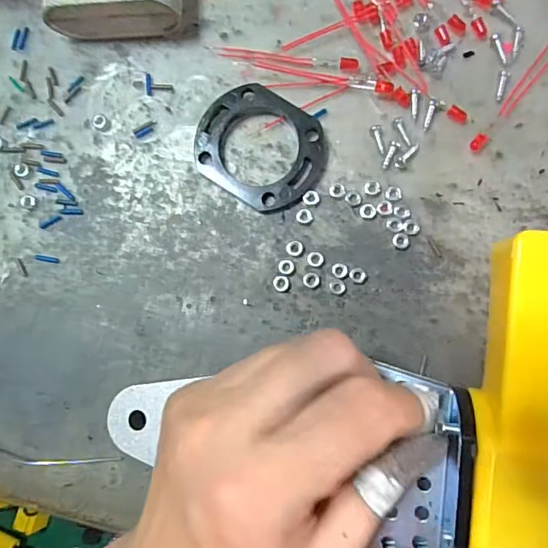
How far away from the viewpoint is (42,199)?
227 mm

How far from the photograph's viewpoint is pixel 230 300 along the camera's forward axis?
0.214 meters

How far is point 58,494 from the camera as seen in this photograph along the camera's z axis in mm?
211

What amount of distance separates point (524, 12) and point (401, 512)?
0.221 metres

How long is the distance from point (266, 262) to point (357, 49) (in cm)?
10.9

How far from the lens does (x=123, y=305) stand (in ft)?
0.713

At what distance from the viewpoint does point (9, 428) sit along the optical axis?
217 millimetres

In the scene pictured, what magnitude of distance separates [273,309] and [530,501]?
0.116m

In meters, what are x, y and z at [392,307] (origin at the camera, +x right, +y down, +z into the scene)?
(0.052, 0.015, 0.208)

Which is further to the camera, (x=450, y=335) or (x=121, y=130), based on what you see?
(x=121, y=130)

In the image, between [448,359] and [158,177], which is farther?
[158,177]

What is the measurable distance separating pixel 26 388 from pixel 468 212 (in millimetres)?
214

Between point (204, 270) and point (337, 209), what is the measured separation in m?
0.066

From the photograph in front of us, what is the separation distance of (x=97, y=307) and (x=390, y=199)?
0.464 feet

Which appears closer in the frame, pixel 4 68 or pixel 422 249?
pixel 422 249

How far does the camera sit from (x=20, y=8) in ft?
0.787

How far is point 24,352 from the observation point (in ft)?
0.717

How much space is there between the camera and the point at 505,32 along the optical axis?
215mm

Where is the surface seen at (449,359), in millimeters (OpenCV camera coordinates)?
(74, 36, 202)

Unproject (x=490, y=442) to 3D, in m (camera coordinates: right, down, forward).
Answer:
(0.068, 0.053, 0.150)

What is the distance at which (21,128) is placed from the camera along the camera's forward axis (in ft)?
0.758
